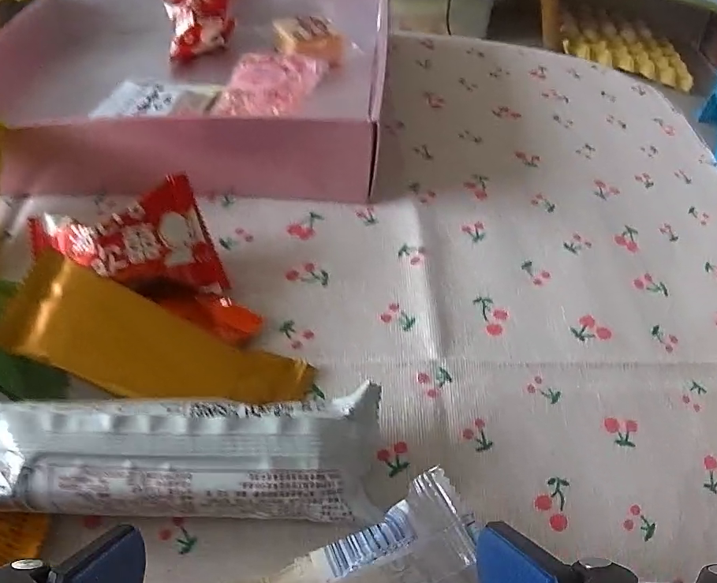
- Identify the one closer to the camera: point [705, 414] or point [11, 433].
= point [11, 433]
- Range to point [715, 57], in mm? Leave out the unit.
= 1140
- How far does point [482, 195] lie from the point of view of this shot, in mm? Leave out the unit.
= 275
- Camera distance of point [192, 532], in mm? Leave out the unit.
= 166
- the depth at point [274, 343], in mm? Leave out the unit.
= 214
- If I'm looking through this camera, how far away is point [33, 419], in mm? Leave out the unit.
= 150
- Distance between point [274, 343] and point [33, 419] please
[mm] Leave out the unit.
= 92
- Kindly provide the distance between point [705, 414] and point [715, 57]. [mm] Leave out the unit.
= 1337
